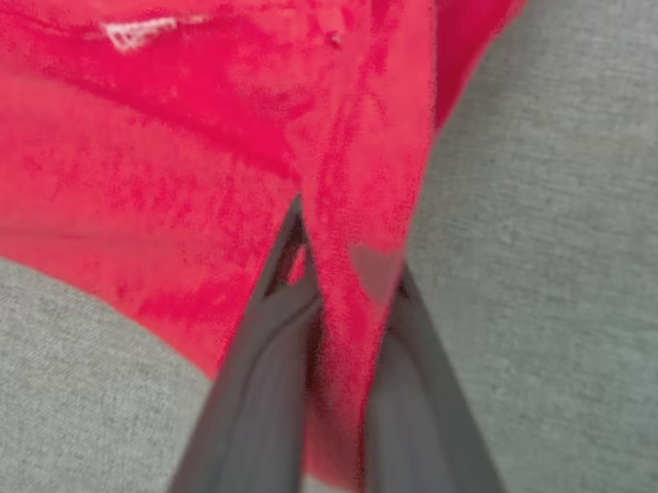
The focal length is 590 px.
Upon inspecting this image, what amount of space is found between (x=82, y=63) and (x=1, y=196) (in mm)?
41

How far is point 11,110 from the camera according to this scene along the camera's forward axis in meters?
0.150

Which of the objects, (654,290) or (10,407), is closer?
(654,290)

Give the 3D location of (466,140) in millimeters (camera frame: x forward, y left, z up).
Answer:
(136, -32, 25)

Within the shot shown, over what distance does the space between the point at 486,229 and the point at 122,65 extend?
0.329 feet

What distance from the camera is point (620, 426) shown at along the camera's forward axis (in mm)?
135

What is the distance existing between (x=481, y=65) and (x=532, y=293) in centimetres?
5.4

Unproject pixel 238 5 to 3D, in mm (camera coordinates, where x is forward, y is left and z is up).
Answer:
(138, 22, 59)

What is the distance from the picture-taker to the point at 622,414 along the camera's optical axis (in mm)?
134

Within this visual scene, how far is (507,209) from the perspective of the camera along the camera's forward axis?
0.446ft

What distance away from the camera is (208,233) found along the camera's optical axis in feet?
0.471

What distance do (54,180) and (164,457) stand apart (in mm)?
77

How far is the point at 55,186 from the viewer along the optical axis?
151 millimetres

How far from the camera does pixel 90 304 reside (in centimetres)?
15.9

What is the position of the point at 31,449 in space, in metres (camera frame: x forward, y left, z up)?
(0.166, 0.081, -0.055)

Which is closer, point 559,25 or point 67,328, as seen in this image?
point 559,25

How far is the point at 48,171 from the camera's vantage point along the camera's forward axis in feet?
0.494

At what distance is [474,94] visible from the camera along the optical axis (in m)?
0.135

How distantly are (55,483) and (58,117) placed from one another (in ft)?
0.325

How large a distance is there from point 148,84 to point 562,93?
0.101 metres
